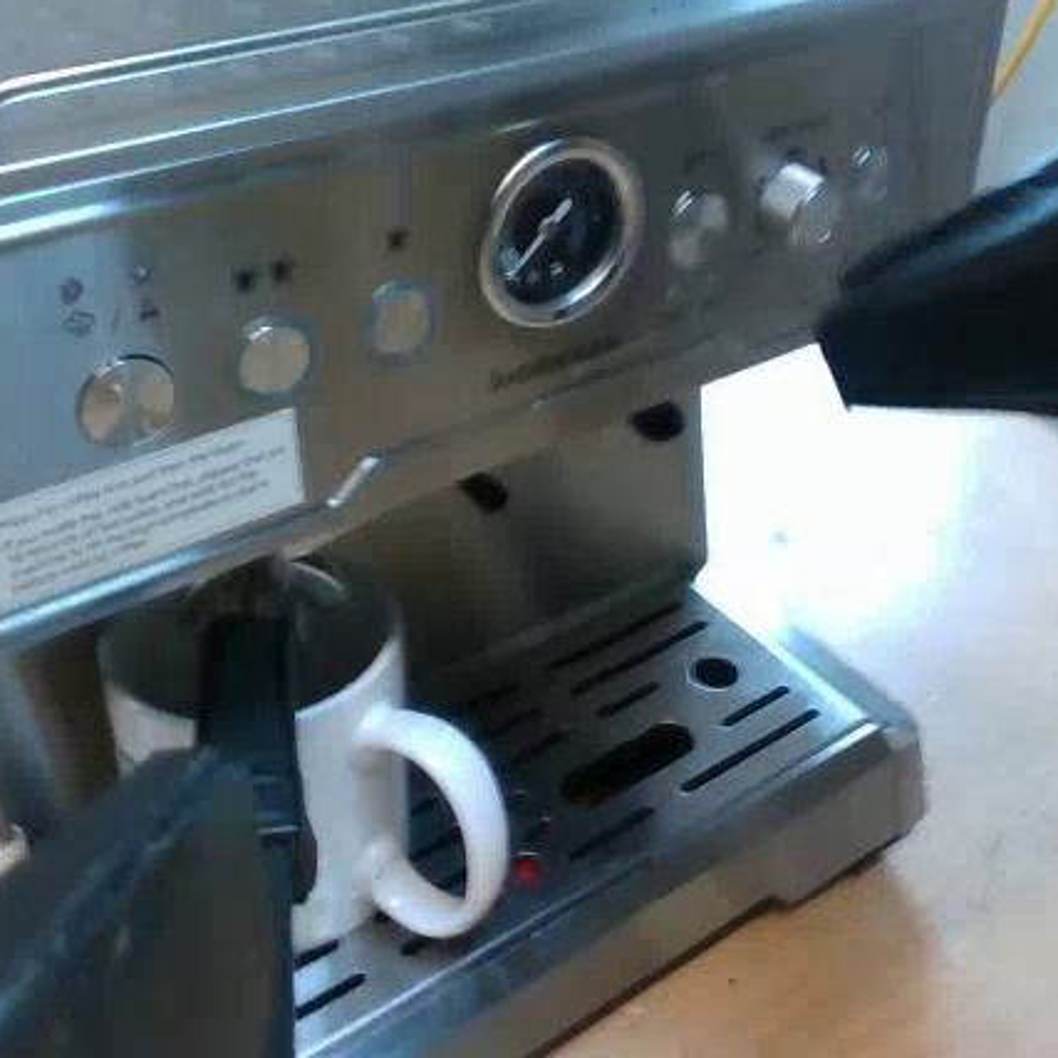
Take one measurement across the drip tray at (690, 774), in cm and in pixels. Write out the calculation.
Physical size ≈ 13.0 cm
Edges: (477, 663), (654, 973)
Apparent size = √((654 − 477)² + (973 − 663)²) = 357 px
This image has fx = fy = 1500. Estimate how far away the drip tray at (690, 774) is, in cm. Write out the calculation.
Distance = focal length × physical size ÷ apparent size = 1500 × 13.0 ÷ 357 = 54.6 cm
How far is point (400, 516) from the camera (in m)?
0.493
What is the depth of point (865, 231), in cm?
41.4
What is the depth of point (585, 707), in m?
0.540
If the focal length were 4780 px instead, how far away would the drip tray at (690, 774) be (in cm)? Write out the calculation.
Distance = focal length × physical size ÷ apparent size = 4780 × 13.0 ÷ 357 = 174.1 cm
